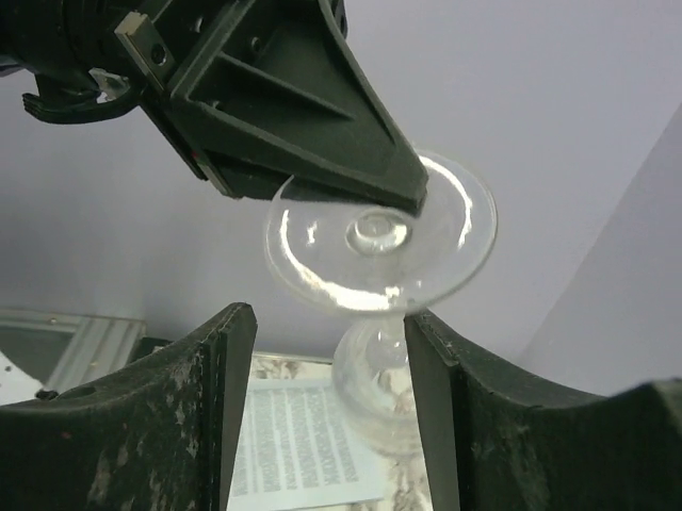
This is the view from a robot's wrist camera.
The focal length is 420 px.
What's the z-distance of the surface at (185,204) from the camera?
Around 59.5 cm
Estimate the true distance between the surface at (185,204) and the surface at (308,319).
Around 29.1 cm
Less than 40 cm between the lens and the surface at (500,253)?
Nope
